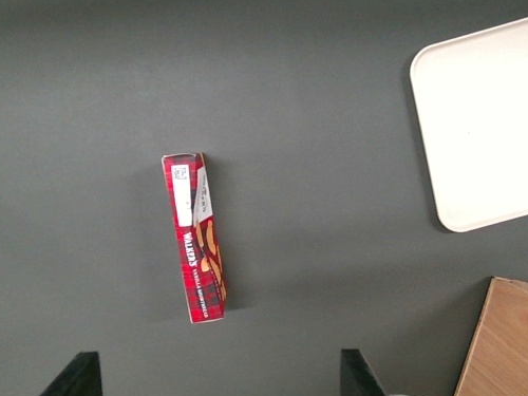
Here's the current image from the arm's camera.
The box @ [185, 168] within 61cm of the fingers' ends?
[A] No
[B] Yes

B

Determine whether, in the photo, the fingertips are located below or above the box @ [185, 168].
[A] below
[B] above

A

